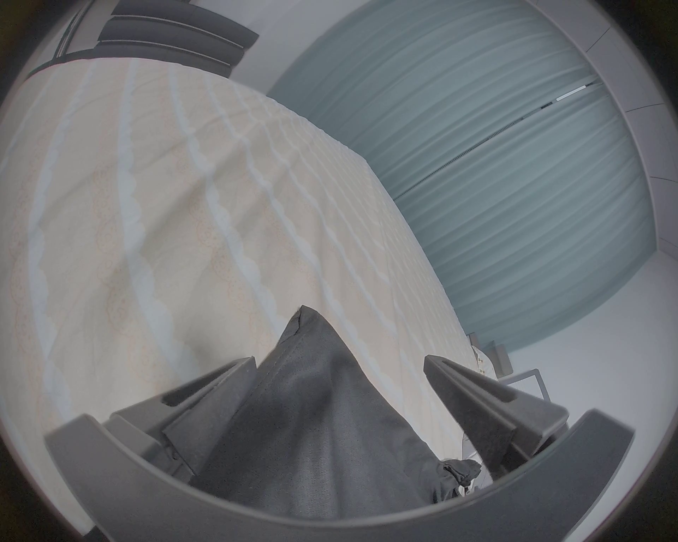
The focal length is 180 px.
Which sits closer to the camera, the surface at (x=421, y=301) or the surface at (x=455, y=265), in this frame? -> the surface at (x=421, y=301)
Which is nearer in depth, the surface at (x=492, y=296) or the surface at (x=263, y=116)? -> the surface at (x=263, y=116)
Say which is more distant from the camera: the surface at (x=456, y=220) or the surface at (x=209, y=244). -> the surface at (x=456, y=220)
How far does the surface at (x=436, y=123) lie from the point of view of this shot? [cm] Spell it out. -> ninety-three centimetres
